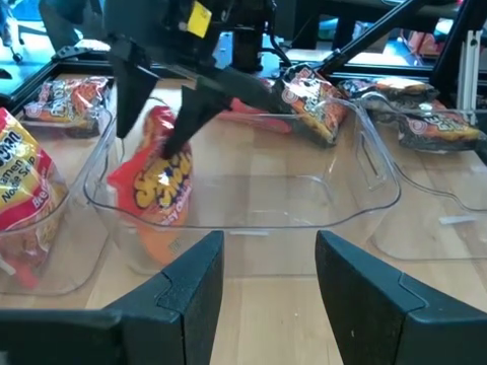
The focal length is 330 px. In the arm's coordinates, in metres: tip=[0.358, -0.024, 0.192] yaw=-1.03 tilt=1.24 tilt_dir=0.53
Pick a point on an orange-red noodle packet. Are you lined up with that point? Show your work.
Orange-red noodle packet: pixel (156, 183)
Where the gripper would land, going straight down: below the picture
Error right in the picture ≈ -0.081 m
Error up in the picture ≈ 0.159 m
Picture right, in the arm's axes = (cos(yaw), sin(yaw)) = (cos(-1.03), sin(-1.03)) = (0.515, -0.857)
Picture up, in the arm's axes = (-sin(yaw), cos(yaw)) = (0.857, 0.515)
Move = error right × picture right + error up × picture up = -0.081 × (0.515, -0.857) + 0.159 × (0.857, 0.515) = (0.095, 0.151) m
Goal = tip + move = (0.358, -0.024) + (0.095, 0.151) = (0.453, 0.127) m
Distance to move = √(0.095² + 0.151²) = 0.178 m
Lined up (within 0.02 m)? 0.178 ≥ 0.02, so no
